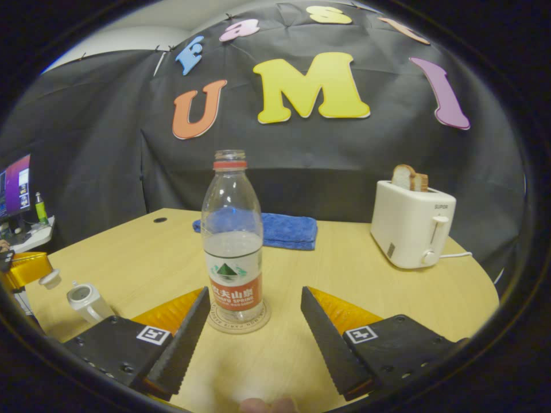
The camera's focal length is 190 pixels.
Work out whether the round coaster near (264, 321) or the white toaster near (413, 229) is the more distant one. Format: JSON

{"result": "white toaster"}

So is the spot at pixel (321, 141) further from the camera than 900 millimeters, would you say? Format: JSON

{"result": false}

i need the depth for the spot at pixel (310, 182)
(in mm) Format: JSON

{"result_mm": 504}

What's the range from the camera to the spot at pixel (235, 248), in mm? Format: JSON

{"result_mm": 135}

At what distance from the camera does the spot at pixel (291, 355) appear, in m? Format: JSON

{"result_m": 0.126}

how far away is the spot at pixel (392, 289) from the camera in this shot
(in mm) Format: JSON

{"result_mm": 216}

